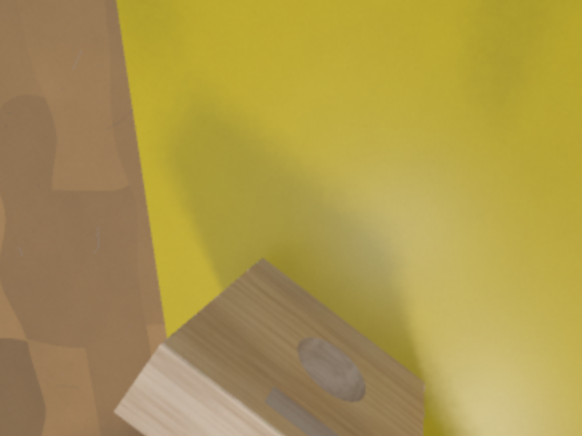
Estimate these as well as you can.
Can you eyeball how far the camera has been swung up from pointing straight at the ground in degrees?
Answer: approx. 19°
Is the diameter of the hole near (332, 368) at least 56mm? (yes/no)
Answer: no
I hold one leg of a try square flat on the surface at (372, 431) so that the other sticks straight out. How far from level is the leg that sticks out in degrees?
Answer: approx. 0°
